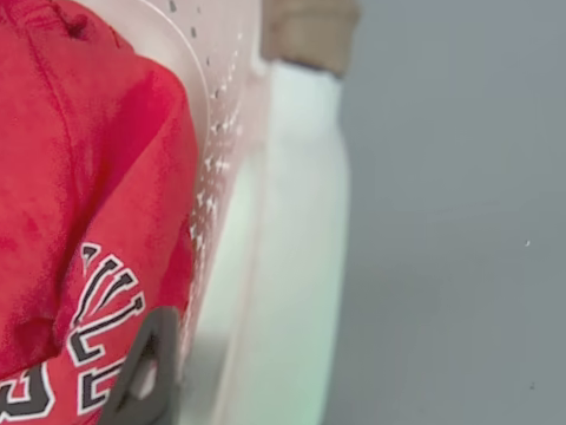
What distance separates pixel (486, 249) from the camera? No need to be exact. Don't use digits.
Answer:
Twelve inches.
Please report the distance between the lens and pixel (506, 236). No need to be exact. Don't use digits.
Answer:
Twelve inches.
How far off is pixel (485, 231) from whoever took this picture? No need to be exact. Don't use digits.
Answer:
Twelve inches.
From this vantage point, how far off is pixel (511, 128)? No need to be exact. Don't use digits.
Answer:
Twelve inches.
